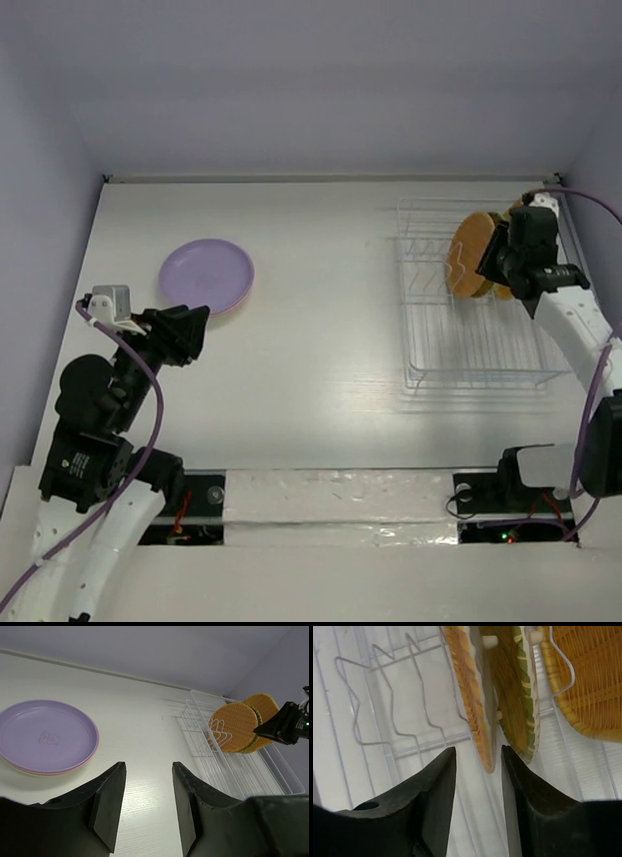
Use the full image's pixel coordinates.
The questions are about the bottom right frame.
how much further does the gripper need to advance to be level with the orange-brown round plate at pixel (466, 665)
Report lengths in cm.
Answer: ~2.3 centimetres.
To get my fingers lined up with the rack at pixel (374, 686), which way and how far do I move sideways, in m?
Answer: 0.130 metres to the left.
